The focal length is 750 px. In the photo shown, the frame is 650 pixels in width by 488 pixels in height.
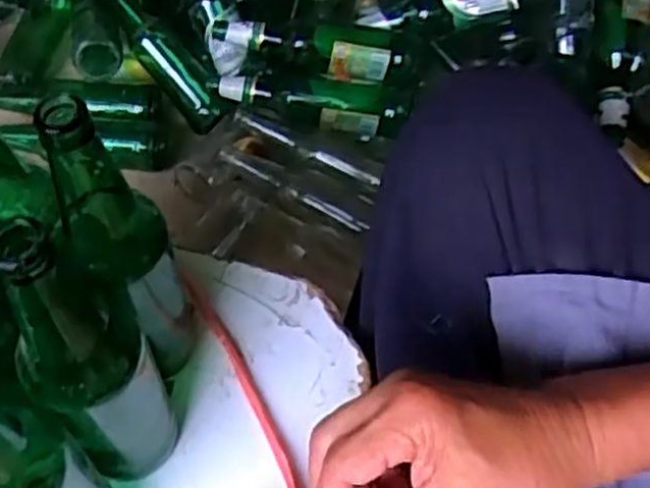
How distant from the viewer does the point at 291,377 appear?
1.812ft

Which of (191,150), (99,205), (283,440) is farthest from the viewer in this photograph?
(191,150)

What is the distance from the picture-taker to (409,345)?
0.529 metres

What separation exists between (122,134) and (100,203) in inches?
22.43

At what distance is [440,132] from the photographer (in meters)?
0.477

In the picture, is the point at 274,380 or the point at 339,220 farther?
the point at 339,220

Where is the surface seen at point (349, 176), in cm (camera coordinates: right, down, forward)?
(2.9, -8.5, 94.9)

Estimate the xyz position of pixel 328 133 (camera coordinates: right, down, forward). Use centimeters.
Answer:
(0.3, -13.8, 94.1)

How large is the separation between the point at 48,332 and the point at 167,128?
2.201 feet

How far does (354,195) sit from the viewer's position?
920 mm

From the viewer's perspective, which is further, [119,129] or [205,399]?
[119,129]

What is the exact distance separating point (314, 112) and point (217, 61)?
181 mm

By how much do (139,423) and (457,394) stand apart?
202 millimetres

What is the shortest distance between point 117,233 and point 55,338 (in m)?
0.077

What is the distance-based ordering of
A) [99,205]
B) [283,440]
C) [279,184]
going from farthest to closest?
[279,184], [283,440], [99,205]

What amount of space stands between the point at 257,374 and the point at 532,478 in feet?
0.800

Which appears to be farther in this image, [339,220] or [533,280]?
[339,220]

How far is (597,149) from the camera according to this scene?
0.477m

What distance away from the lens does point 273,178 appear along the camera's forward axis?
0.906 meters

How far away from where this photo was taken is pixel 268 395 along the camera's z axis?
21.51 inches

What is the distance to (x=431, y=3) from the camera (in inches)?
37.05

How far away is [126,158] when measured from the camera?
943mm

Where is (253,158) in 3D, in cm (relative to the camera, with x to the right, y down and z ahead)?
(-8.7, -10.3, 89.8)
